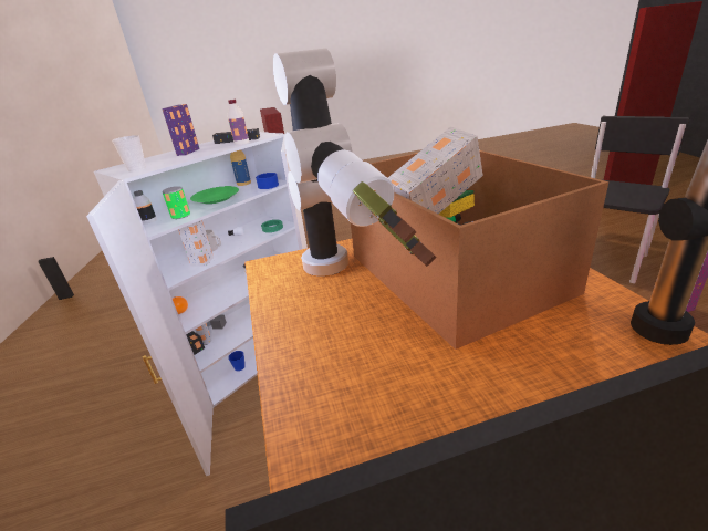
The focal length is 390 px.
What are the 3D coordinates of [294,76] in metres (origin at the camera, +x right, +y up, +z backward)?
(-0.100, 0.320, -0.669)

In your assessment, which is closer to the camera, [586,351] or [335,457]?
[335,457]

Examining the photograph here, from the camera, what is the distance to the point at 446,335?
0.669m

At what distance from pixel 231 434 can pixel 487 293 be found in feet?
4.668

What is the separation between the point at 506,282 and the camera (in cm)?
63.8

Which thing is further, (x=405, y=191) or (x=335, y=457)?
(x=405, y=191)

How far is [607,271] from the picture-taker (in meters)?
2.436

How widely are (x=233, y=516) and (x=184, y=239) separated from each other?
1439mm

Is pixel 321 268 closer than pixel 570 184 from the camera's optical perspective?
No

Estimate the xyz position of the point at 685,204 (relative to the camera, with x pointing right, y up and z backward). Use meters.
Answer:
(0.445, 0.082, -0.529)

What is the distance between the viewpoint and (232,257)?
1.668 m

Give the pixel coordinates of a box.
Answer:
(440, 170)

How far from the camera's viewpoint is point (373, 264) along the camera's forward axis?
878 millimetres

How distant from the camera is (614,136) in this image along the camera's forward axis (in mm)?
2384

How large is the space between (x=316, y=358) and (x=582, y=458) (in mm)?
409

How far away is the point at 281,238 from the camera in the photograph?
2064mm

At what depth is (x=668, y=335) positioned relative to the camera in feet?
1.983

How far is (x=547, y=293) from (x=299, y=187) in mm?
511
